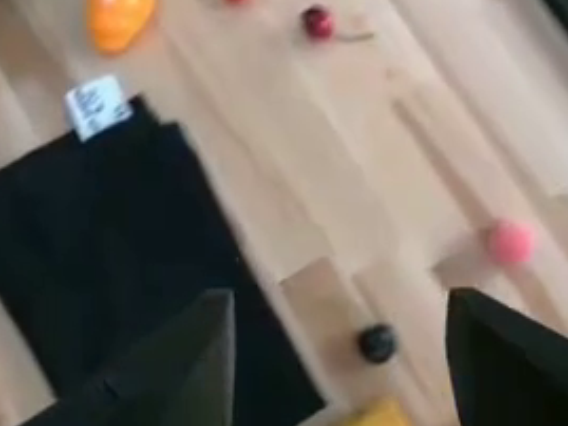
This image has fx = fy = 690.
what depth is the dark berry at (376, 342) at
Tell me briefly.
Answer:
It's about 42.7 centimetres away.
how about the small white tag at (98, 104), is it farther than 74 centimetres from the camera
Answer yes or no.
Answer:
no
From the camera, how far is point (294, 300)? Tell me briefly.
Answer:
About 44.7 centimetres.
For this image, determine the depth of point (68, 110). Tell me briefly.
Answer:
The depth is 46.4 centimetres.
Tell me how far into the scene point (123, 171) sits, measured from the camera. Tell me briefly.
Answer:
The camera is 44.7 centimetres from point (123, 171).
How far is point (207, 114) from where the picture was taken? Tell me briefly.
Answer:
Roughly 46.9 centimetres from the viewpoint.
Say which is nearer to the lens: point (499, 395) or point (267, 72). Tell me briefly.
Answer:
Point (499, 395) is closest.
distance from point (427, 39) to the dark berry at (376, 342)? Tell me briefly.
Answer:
The distance is about 21.9 centimetres.
